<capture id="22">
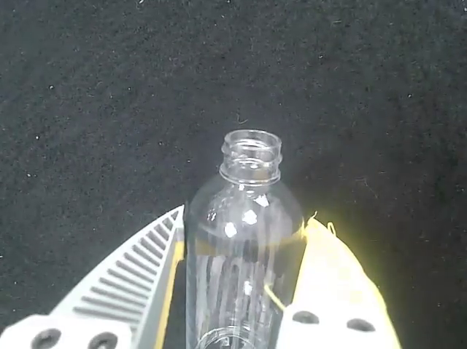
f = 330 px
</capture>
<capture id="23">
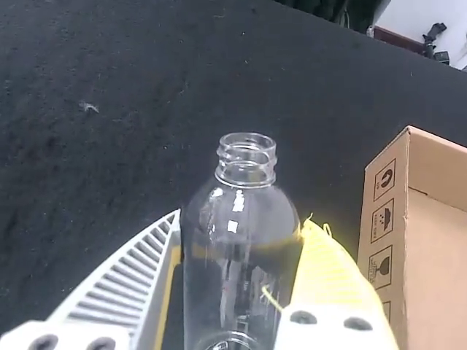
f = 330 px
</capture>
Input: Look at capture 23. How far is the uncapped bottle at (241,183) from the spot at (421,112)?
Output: 27.9 cm.
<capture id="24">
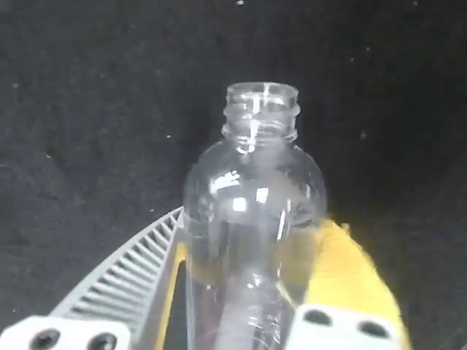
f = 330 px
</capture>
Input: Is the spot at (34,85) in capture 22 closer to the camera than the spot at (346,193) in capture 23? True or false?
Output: True.
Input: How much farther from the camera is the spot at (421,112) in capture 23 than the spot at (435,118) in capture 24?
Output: 21.0 cm.
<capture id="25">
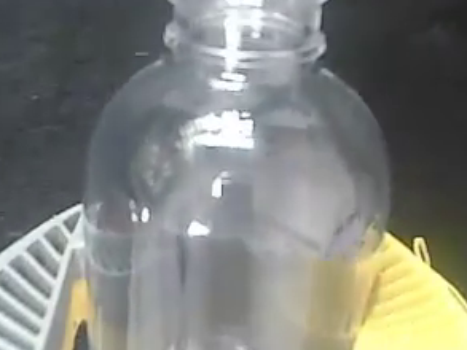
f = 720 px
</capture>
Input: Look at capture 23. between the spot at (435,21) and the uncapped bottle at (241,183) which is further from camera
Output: The spot at (435,21).
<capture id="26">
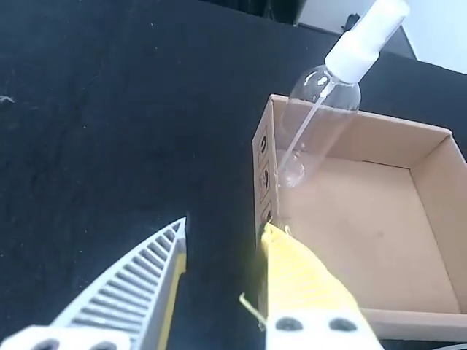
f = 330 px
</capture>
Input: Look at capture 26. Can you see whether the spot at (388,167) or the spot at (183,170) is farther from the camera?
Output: The spot at (388,167).
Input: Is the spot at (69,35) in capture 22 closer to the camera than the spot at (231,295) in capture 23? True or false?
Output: False.
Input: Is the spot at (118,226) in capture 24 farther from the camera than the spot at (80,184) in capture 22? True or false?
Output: False.
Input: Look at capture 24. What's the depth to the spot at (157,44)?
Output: 10.5 cm.
